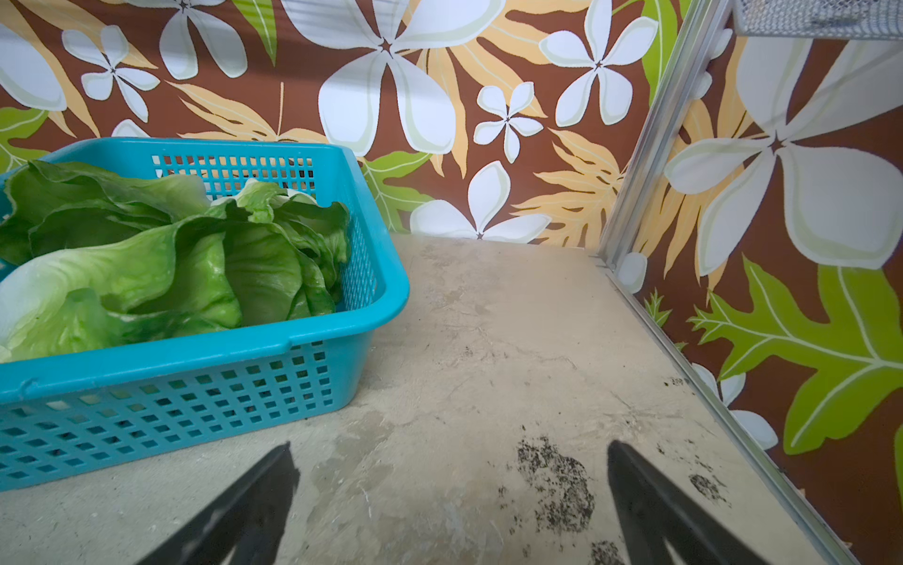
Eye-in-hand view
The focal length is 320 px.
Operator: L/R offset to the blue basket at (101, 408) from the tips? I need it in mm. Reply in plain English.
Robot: The lateral move that lines the hand up with the blue basket is 164 mm left.
